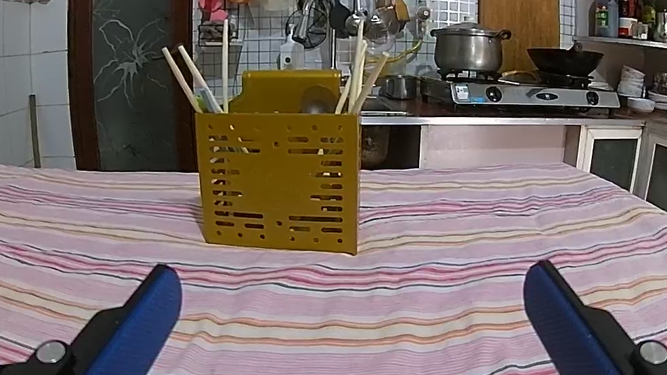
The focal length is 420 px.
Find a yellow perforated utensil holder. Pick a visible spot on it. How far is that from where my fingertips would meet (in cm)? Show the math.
Where the fingertips would meet: at (354, 256), depth ~ 12.9 cm
Yellow perforated utensil holder: at (282, 179), depth ~ 37.5 cm
Ahead = object depth - fingertip depth = 37.5 - 12.9 = 24.6 cm
Right of the fingertips ~ -6.3 cm
Down from the fingertips ~ -0.2 cm
Distance = sqrt(ahead**2 + right**2 + down**2) = sqrt(24.6**2 + (-6.3)**2 + (-0.2)**2) = 25.4 cm
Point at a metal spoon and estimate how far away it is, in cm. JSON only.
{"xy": [315, 101], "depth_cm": 43.6}
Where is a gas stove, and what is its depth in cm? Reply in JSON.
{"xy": [525, 95], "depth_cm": 129.3}
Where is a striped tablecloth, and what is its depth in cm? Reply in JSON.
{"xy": [349, 342], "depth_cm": 25.2}
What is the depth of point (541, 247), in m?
0.37
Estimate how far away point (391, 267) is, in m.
0.35
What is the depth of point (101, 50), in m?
1.60
